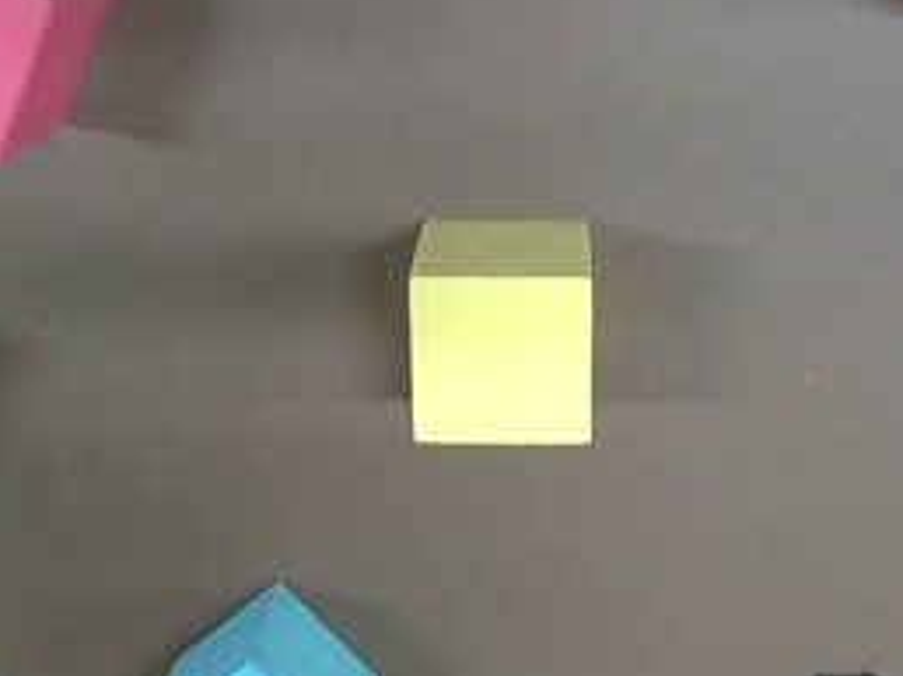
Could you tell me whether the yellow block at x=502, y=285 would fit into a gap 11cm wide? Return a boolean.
True
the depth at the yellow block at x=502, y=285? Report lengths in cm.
43.7
